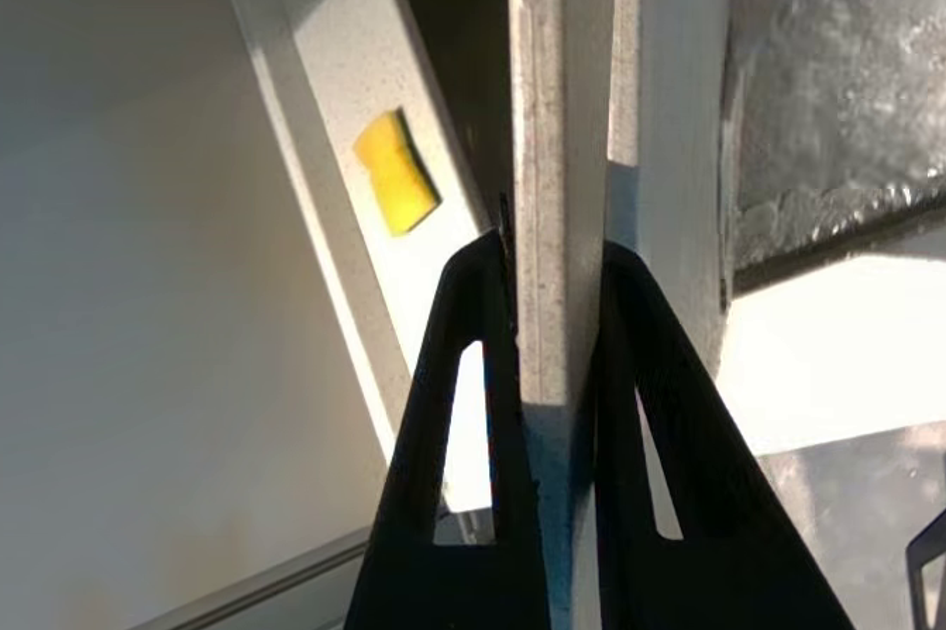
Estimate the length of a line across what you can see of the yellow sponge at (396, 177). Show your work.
Real span ≈ 10.1 cm
Endpoints: (371, 123), (418, 222)
Apparent span = √((418 - 371)² + (222 - 123)²) = 110 px
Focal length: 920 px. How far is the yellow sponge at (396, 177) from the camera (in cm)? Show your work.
Depth = focal length × real span / apparent span = 920 × 10.1 / 110 = 84.5 cm
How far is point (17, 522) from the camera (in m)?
0.65
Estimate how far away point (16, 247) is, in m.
0.69
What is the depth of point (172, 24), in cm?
82.6
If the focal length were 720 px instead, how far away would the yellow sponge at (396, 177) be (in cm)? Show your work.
Depth = focal length × real span / apparent span = 720 × 10.1 / 110 = 66.1 cm
